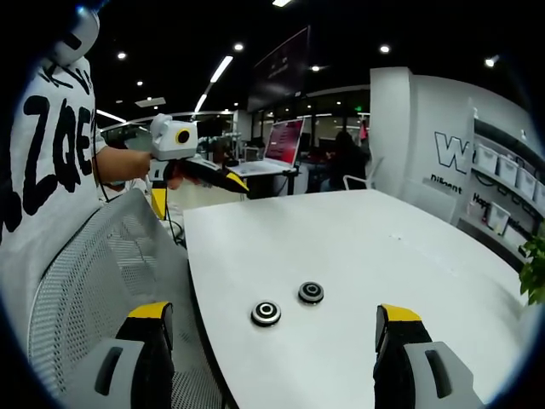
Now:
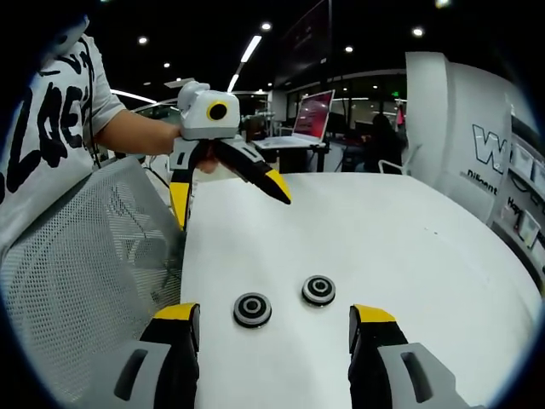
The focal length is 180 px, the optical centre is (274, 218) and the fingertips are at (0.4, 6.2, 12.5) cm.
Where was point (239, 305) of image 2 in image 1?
[256, 309]
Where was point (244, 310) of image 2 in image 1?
[261, 313]
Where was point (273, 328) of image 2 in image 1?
[283, 324]
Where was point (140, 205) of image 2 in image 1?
[149, 234]
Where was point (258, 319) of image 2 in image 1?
[272, 319]
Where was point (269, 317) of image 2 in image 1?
[280, 316]
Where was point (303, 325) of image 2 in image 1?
[304, 319]
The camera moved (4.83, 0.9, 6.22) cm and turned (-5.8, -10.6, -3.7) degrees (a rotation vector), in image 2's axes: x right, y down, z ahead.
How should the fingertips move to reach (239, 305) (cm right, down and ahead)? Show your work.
In image 1: (256, 309)
Lens distortion: small
Corrected for the turn = (256, 309) rotated by (5.8, 10.6, 3.7) degrees = (284, 287)
Shift in x = 284 - 239 = 45 px
Pixels from centre = 284 - 274 = 10 px
Depth = (focal length * move right - pixels from centre * move ahead) / shift = (180 * 4.83 - 10 * 6.22) / 45 = (869.4 - 62.2) / 45 = 807.2 / 45 = 17.9 cm
Right of the camera: about -3.8 cm
Down from the camera: about 9.6 cm
Offset = (right, down, depth) - fingertips = (-3.8, 9.6, 17.9) - (0.4, 6.2, 12.5) = (-4.2, 3.4, 5.4) cm
Would closing now pinch that exact spot? no
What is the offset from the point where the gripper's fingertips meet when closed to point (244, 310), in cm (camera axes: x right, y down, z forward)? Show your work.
In image 1: (261, 313)
Lens distortion: small
Corrected for the turn = (261, 313) rotated by (5.8, 10.6, 3.7) degrees = (289, 291)
Shift in x = 289 - 244 = 45 px
Pixels from centre = 289 - 274 = 15 px
Depth = (focal length * move right - pixels from centre * move ahead) / shift = (180 * 4.83 - 15 * 6.22) / 45 = (869.4 - 93.3) / 45 = 776.1 / 45 = 17.2 cm
Right of the camera: about -3.1 cm
Down from the camera: about 9.8 cm
Offset = (right, down, depth) - fingertips = (-3.1, 9.8, 17.2) - (0.4, 6.2, 12.5) = (-3.5, 3.6, 4.7) cm
Would closing now pinch that exact spot? no
